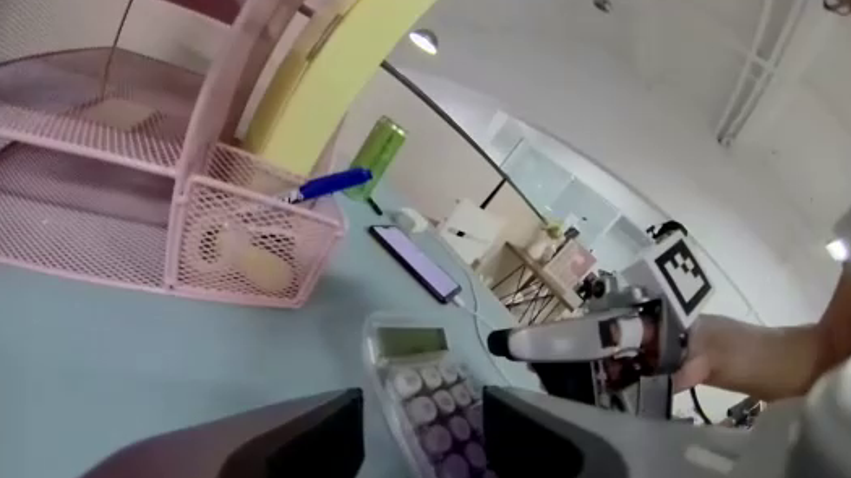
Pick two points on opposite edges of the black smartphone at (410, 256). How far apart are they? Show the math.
Physical size ≈ 15.4 cm
Edge pixels: (379, 225), (453, 297)
Size in the image = √((453 - 379)² + (297 - 225)²) = 103 px
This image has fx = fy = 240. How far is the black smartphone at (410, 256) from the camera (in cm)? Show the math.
Depth = focal length × physical size / size in the image = 240 × 15.4 / 103 = 35.9 cm
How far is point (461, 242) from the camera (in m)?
0.872
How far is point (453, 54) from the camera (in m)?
3.800
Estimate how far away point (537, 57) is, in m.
2.892
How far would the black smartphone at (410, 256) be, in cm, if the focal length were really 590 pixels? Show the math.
Depth = focal length × physical size / size in the image = 590 × 15.4 / 103 = 88.2 cm
